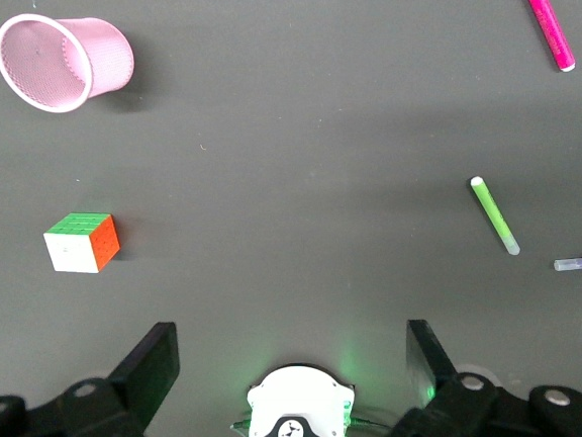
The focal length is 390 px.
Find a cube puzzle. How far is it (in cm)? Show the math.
Location: (83, 242)
Endpoints: (81, 213), (81, 272)
Size in the image = 272 - 213 = 59 px
Real size: about 8.2 cm
Depth = focal length * real size / size in the image = 390 * 8.2 / 59 = 54.2 cm
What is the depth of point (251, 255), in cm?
57.5
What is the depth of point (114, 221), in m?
0.560
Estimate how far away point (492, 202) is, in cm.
51.1
